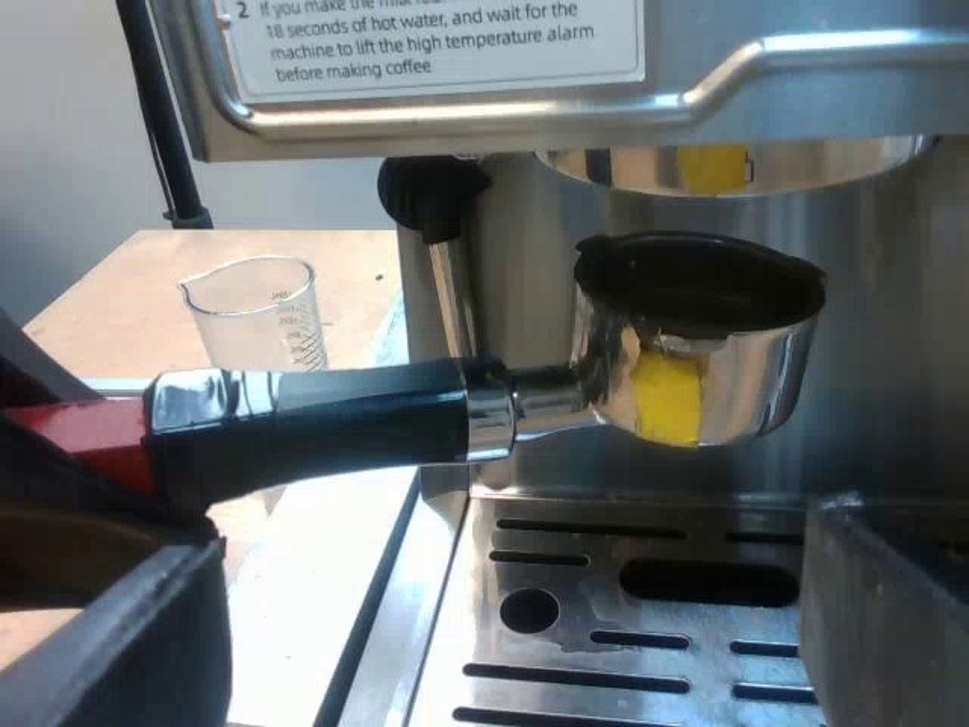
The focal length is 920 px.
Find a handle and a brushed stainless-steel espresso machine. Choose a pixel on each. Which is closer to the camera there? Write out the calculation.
Handle: pixel (233, 432), depth ~ 20.6 cm
Brushed stainless-steel espresso machine: pixel (600, 576), depth ~ 30.6 cm
Depths: 20.6 < 30.6
Closer to the camera: handle
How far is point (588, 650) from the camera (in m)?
0.281
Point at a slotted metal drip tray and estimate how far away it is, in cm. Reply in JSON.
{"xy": [597, 614], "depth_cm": 29.3}
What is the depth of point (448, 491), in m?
0.352
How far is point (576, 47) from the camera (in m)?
0.150
